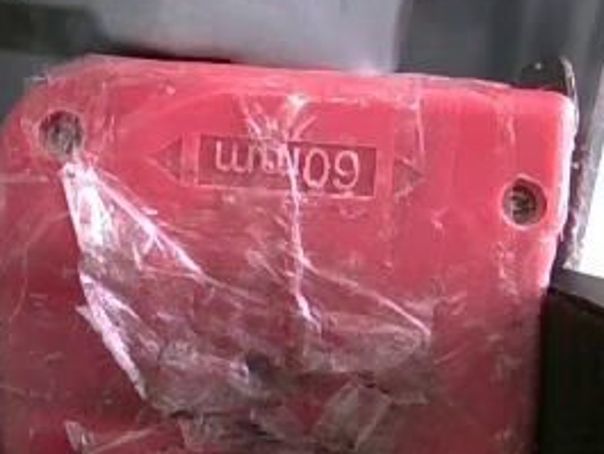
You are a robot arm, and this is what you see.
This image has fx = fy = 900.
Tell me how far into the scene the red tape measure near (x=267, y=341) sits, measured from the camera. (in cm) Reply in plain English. The red tape measure near (x=267, y=341) lies at roughly 8.5 centimeters from the camera.
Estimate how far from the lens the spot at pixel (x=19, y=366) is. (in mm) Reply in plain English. The depth of the spot at pixel (x=19, y=366) is 84 millimeters.
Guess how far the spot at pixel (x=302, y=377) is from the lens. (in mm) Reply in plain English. The range from the camera to the spot at pixel (x=302, y=377) is 85 millimeters.
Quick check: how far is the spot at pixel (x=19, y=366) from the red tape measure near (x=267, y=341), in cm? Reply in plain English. Straight-line distance, the spot at pixel (x=19, y=366) to the red tape measure near (x=267, y=341): 2.4 centimeters.
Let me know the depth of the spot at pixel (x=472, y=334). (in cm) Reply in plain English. From the lens, the spot at pixel (x=472, y=334) is about 8.9 centimeters away.
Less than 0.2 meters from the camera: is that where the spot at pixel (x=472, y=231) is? yes
